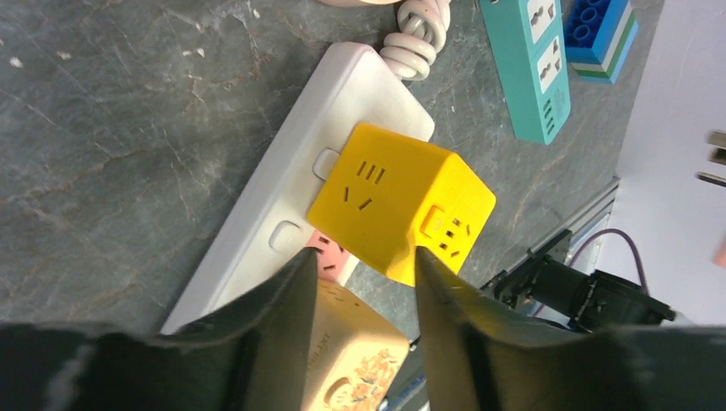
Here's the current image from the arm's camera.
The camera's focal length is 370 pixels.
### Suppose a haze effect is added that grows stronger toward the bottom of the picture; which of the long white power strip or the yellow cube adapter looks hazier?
the yellow cube adapter

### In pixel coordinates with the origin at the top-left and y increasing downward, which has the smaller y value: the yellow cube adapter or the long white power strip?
the long white power strip

